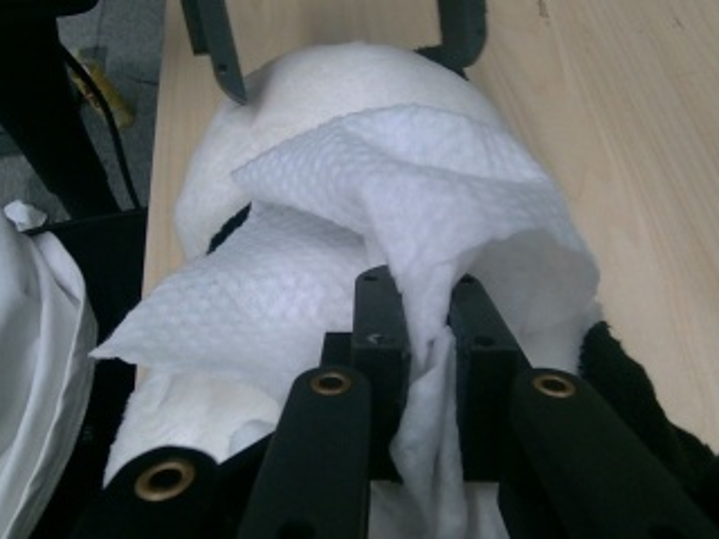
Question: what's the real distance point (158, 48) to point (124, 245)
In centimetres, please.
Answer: approximately 110.2 centimetres

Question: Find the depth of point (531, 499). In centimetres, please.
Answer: approximately 6.1 centimetres

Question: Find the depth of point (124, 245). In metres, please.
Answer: approximately 0.444 metres

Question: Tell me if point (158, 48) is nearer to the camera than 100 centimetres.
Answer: nope

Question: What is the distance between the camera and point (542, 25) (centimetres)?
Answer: approximately 32.3 centimetres

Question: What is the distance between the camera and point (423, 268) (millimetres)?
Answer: approximately 95 millimetres

